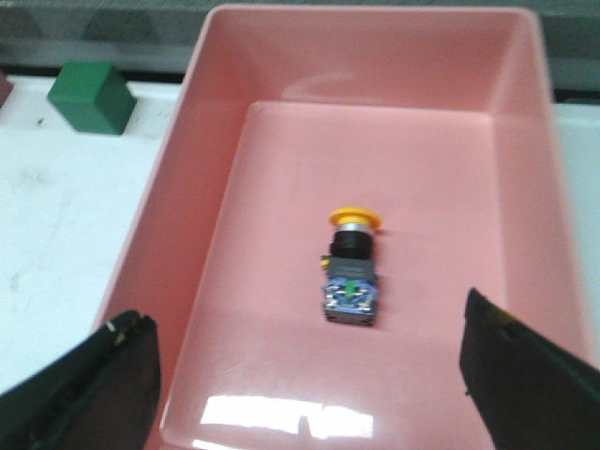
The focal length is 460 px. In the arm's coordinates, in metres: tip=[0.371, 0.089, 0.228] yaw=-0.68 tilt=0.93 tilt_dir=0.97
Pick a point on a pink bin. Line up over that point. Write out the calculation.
Pink bin: pixel (409, 114)
Spot straight below the gripper: (345, 439)
Error right in the picture ≈ 0.075 m
Error up in the picture ≈ 0.259 m
Picture right, in the arm's axes = (cos(yaw), sin(yaw)) = (cos(-0.68), sin(-0.68)) = (0.778, -0.629)
Picture up, in the arm's axes = (-sin(yaw), cos(yaw)) = (0.629, 0.778)
Move = error right · picture right + error up · picture up = 0.075 · (0.778, -0.629) + 0.259 · (0.629, 0.778) = (0.221, 0.154) m
Goal = tip + move = (0.371, 0.089) + (0.221, 0.154) = (0.592, 0.243) m
Distance to move = √(0.221² + 0.154²) = 0.269 m
Already lined up (within 0.02 m)? 0.269 ≥ 0.02, so no
